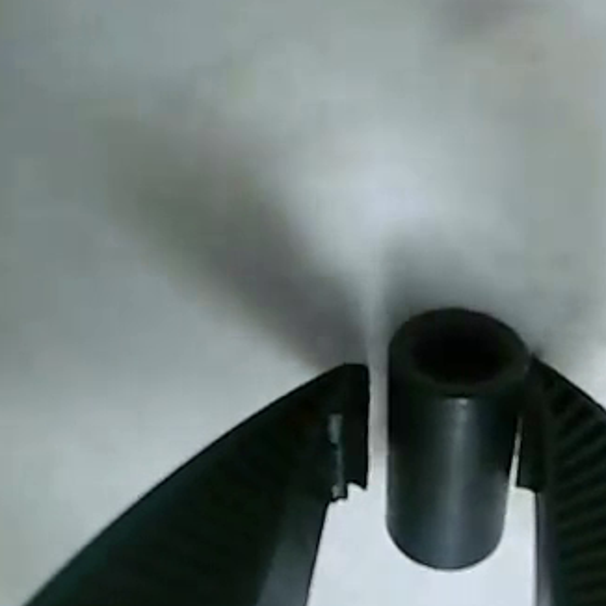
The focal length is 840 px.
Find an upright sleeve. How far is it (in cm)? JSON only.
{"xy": [456, 465], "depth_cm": 12.8}
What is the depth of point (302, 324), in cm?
14.8
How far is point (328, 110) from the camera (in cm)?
12.3
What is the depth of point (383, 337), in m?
0.148
